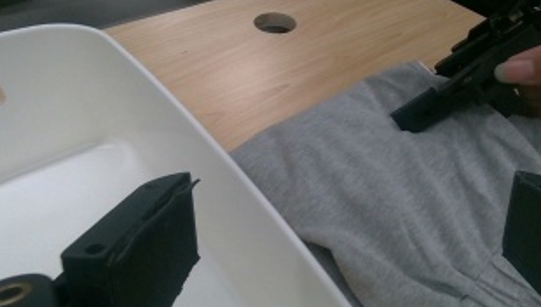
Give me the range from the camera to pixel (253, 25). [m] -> 0.443 m
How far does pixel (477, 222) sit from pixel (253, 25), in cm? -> 32.3 cm
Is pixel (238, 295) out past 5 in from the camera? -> yep
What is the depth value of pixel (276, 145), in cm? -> 26.9 cm
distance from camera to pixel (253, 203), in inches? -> 6.5 in
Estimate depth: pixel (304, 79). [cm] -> 37.4 cm
